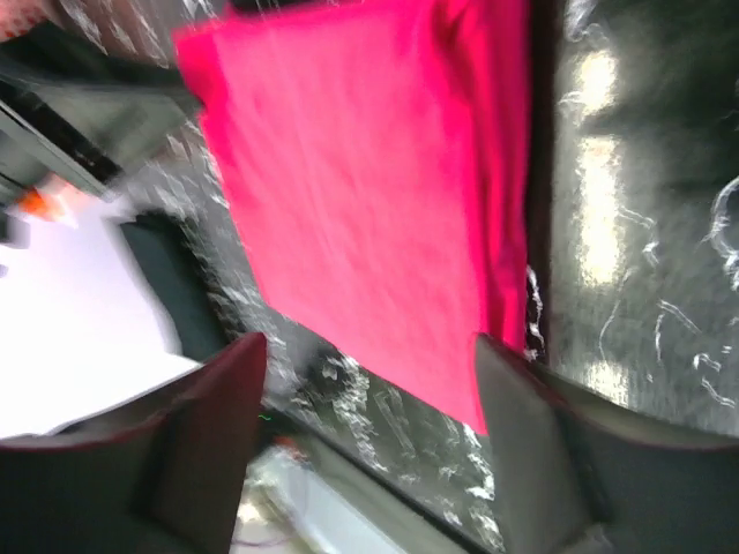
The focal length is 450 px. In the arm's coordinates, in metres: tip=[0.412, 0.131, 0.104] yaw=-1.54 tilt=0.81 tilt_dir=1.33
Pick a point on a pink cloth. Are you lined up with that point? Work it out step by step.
Pink cloth: pixel (365, 126)
Where the gripper would land, going straight down: (479, 260)
Offset right in the image ≈ -0.066 m
Offset up in the image ≈ 0.039 m
Image right, in the arm's axes = (cos(yaw), sin(yaw)) = (cos(-1.54), sin(-1.54)) = (0.031, -1.000)
Image up, in the arm's axes = (-sin(yaw), cos(yaw)) = (1.000, 0.031)
Move = offset right × image right + offset up × image up = -0.066 × (0.031, -1.000) + 0.039 × (1.000, 0.031) = (0.037, 0.067) m
New position = tip + move = (0.412, 0.131) + (0.037, 0.067) = (0.449, 0.198) m
Length of the move = √(0.037² + 0.067²) = 0.077 m
Lined up (within 0.02 m)? 0.077 ≥ 0.02, so no
